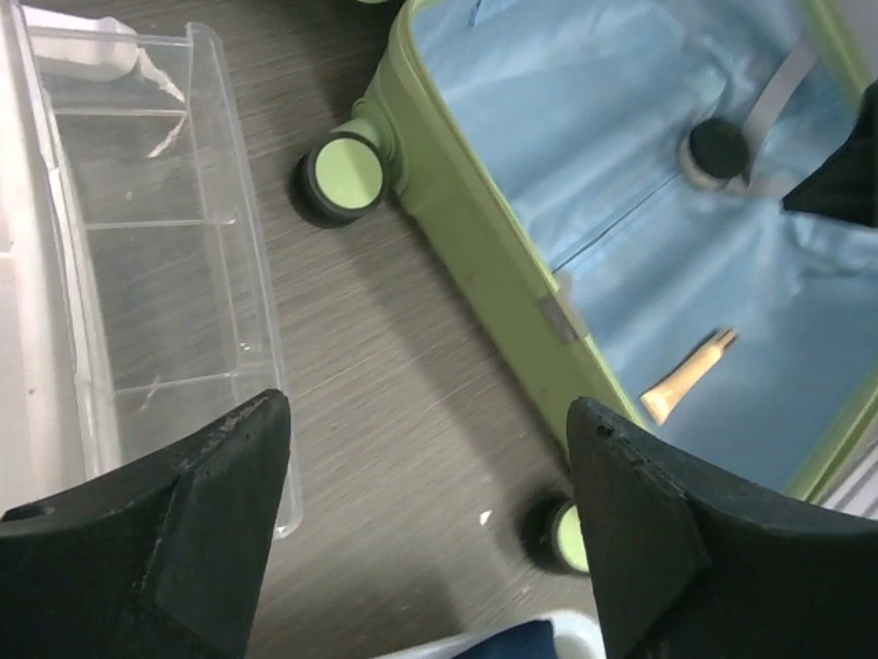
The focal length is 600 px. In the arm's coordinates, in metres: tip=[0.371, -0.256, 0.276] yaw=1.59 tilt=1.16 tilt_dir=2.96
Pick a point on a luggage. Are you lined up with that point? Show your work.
Luggage: pixel (531, 109)
Going straight down, the gripper lands at: (262, 451)
Gap right in the image: about 0.197 m
Gap up in the image: about 0.287 m
Image right, in the arm's axes = (cos(yaw), sin(yaw)) = (cos(1.59), sin(1.59)) = (-0.019, 1.000)
Image up, in the arm's axes = (-sin(yaw), cos(yaw)) = (-1.000, -0.019)
Move = gap right * image right + gap up * image up = 0.197 * (-0.019, 1.000) + 0.287 * (-1.000, -0.019) = (-0.291, 0.192) m
Target = tip + move = (0.371, -0.256) + (-0.291, 0.192) = (0.080, -0.064) m
Length of the move = sqrt((-0.291)^2 + 0.192^2) = 0.349 m
Lined up (within 0.02 m)? 0.349 >= 0.02, so no
